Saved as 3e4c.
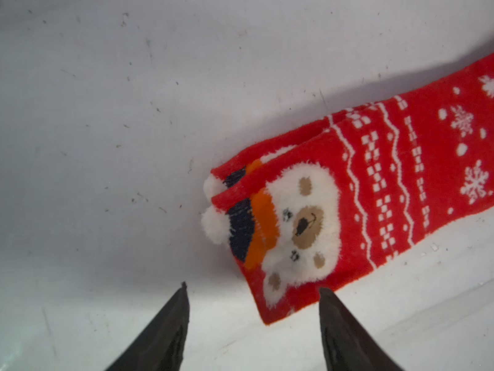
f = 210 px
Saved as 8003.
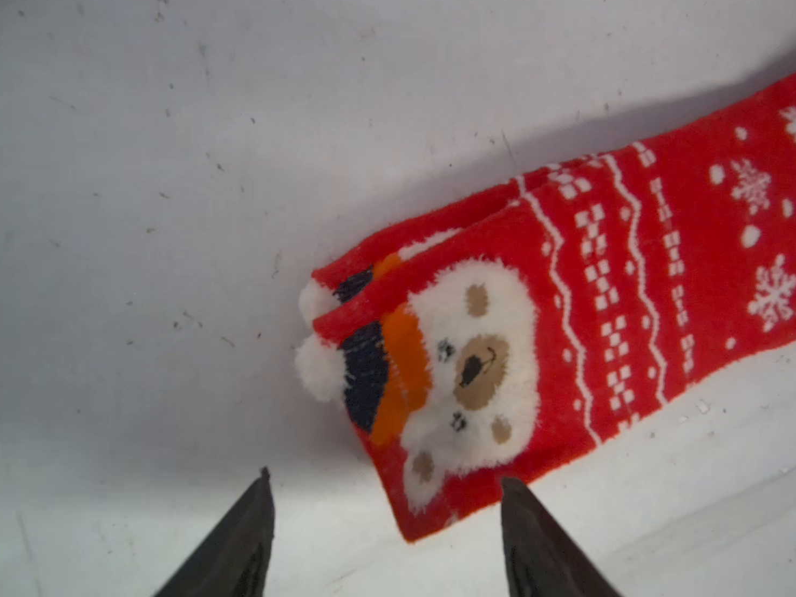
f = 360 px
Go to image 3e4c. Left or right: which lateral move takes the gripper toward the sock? right
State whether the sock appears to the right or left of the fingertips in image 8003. right
